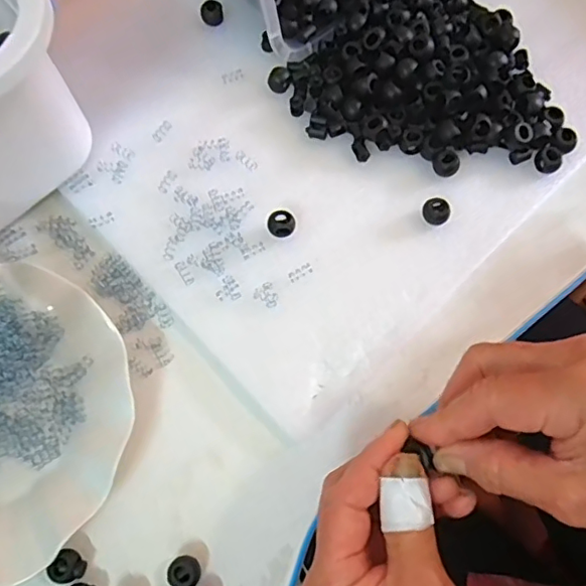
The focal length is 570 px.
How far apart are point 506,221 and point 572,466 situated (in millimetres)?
201

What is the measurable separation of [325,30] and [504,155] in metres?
0.159

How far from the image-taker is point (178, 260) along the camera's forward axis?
374mm

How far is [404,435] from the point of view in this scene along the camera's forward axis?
26.4 cm

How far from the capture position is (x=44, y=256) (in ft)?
1.290

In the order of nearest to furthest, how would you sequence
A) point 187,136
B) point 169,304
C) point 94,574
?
point 94,574 → point 169,304 → point 187,136

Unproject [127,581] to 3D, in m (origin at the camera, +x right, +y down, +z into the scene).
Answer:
(-0.093, 0.162, 0.316)

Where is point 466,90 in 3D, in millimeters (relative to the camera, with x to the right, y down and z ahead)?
(118, -137, 386)

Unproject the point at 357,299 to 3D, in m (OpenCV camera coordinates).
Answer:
(0.042, 0.004, 0.362)

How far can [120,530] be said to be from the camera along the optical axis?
0.329m

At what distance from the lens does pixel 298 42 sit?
0.417 metres

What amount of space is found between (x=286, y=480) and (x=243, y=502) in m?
0.028

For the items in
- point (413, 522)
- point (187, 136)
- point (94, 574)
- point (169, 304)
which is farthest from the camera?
point (187, 136)

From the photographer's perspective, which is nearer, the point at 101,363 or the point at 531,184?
the point at 101,363

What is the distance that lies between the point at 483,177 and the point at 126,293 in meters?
0.255

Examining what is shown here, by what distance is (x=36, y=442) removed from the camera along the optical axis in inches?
13.44

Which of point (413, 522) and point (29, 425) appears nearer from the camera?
point (413, 522)

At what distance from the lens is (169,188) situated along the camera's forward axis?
15.57 inches

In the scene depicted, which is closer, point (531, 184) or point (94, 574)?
point (94, 574)

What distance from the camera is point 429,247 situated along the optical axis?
0.373 m

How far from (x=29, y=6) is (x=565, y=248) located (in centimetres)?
34.8

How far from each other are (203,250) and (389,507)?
20.3cm

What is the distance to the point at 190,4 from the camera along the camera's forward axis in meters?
0.455
